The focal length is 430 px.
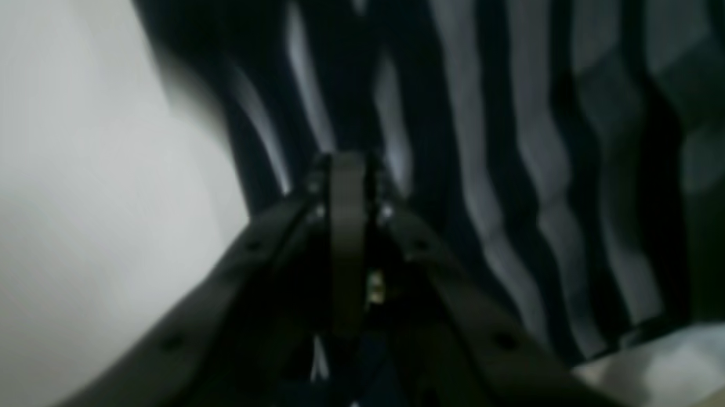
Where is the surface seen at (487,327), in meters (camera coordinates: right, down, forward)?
(0.019, 0.019, 0.065)

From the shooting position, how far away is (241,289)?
2.85 inches

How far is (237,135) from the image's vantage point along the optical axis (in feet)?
0.559

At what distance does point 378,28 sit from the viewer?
18.4 centimetres

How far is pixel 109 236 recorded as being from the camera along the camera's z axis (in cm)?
16.6

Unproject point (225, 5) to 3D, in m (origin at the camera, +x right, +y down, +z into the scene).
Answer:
(-0.057, -0.082, 0.173)

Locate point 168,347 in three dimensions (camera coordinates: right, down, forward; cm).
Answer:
(-2.8, 2.1, 6.0)

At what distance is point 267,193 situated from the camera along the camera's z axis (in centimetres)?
16.9

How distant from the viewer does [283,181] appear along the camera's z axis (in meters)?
0.170

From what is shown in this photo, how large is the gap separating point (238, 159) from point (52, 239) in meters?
0.081

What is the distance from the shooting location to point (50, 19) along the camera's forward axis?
0.538 feet

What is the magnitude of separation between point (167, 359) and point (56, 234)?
0.472 ft

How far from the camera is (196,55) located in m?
0.171

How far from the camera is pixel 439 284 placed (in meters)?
0.074

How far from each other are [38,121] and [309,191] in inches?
5.35

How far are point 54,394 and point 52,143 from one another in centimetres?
10.0

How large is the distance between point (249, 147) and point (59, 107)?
0.078 metres

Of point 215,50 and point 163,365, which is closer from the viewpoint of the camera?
point 163,365

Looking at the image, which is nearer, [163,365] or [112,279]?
[163,365]

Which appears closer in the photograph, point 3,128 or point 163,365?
point 163,365

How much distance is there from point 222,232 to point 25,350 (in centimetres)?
9.2
